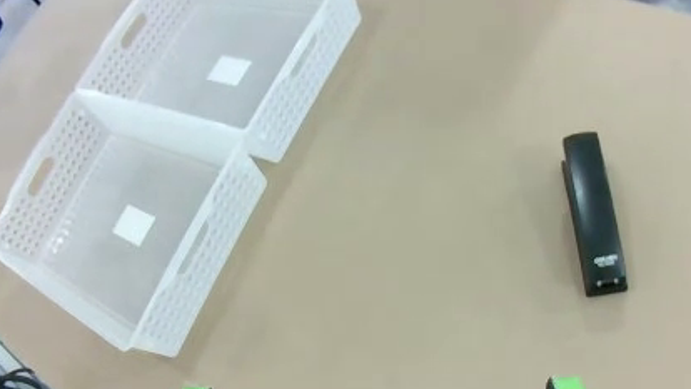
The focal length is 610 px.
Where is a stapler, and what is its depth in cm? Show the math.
Position in the image: (590, 216)
Opposite edges: (578, 134), (607, 292)
Apparent span = sqrt((607 - 578)^2 + (292 - 134)^2) = 161 px
Physical span ≈ 11.9 cm
Depth = focal length * physical span / apparent span = 610 * 11.9 / 161 = 45.1 cm
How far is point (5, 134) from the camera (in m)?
0.810
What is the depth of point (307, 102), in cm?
60.2
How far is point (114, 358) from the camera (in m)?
0.564
